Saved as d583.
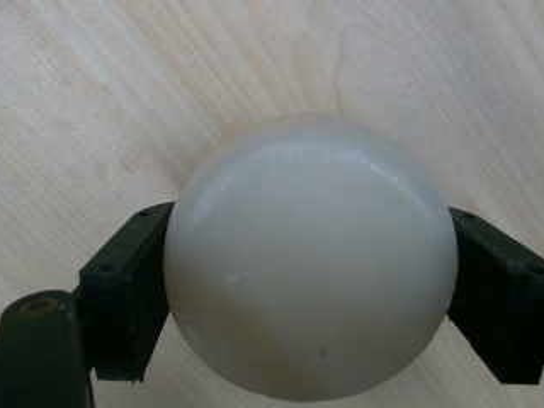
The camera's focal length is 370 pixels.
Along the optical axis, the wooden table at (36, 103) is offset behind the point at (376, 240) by 4.0 centimetres.
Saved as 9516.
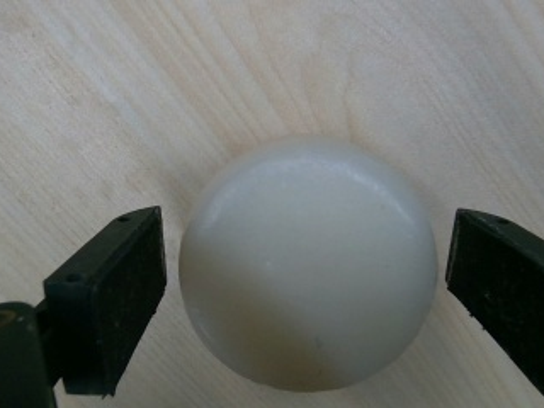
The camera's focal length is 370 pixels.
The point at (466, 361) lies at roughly 13.3 centimetres from the camera.
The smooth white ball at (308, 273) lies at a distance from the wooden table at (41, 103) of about 9.9 centimetres.
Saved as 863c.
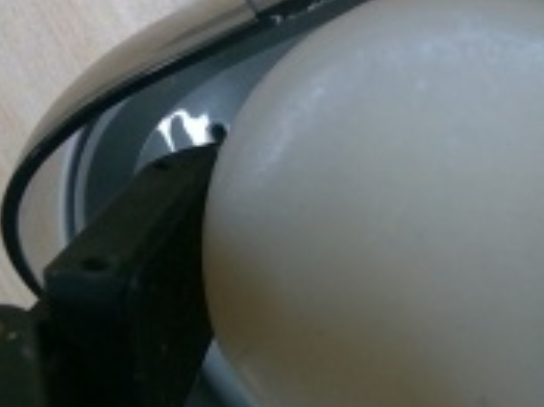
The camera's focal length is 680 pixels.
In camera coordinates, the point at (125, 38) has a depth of 15.5 centimetres.
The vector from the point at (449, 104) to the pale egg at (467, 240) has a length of 1.5 centimetres.
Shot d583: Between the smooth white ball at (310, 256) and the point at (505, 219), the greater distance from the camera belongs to the point at (505, 219).
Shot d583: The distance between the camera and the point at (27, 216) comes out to 12.2 centimetres.
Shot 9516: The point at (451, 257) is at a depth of 9.3 centimetres.
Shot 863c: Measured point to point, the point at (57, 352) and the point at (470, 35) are 5.3 centimetres apart.
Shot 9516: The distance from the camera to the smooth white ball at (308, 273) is 7.8 centimetres.
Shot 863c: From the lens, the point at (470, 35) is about 7.0 centimetres away.
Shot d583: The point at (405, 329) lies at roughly 8.0 centimetres from the camera.
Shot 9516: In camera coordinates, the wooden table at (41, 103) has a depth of 11.5 centimetres.
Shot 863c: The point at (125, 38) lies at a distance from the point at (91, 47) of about 0.8 centimetres.
